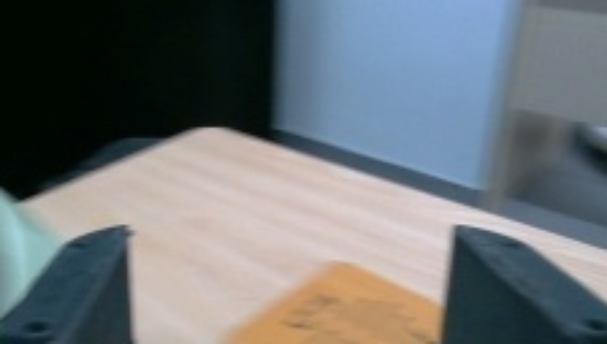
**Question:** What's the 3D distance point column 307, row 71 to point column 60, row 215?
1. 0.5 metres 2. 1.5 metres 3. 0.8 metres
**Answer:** 2

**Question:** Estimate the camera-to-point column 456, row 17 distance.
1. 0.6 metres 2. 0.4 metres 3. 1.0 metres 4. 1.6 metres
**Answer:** 4

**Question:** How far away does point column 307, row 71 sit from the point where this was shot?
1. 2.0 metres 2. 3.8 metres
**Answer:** 1

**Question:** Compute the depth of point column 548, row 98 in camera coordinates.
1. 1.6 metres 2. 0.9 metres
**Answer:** 1

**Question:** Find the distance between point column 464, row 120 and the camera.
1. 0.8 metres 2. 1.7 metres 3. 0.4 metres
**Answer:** 2

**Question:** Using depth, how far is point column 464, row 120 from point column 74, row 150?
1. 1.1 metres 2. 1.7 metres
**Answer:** 1

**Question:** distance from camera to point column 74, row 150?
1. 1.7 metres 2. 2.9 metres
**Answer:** 1

